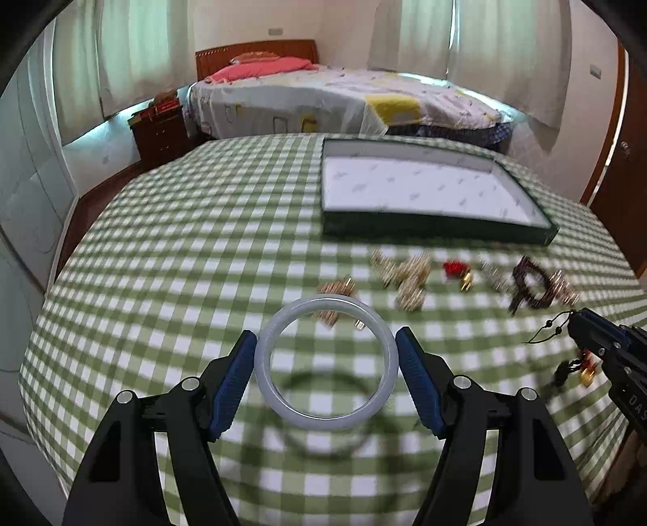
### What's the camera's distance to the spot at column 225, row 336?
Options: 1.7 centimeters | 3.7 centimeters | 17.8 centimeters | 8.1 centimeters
17.8 centimeters

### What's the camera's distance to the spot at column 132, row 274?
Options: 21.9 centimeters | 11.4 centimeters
21.9 centimeters

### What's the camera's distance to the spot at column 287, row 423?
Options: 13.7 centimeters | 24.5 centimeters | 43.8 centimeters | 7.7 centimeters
13.7 centimeters

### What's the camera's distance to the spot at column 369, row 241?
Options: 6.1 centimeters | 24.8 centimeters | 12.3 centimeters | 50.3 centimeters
24.8 centimeters

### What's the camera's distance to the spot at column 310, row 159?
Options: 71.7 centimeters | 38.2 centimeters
38.2 centimeters

